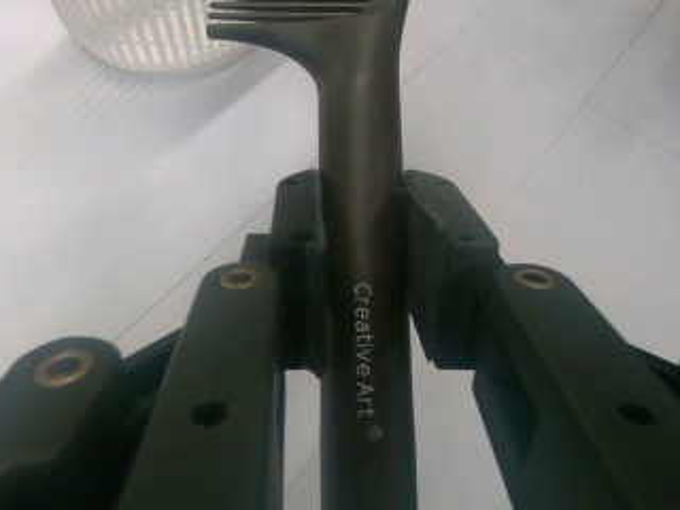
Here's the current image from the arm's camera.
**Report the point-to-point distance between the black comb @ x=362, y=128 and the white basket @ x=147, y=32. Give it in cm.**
19.3 cm

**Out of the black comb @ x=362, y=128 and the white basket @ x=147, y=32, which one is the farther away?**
The white basket

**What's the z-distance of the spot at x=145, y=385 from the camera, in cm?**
7.1 cm

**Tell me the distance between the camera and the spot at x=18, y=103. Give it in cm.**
24.2 cm

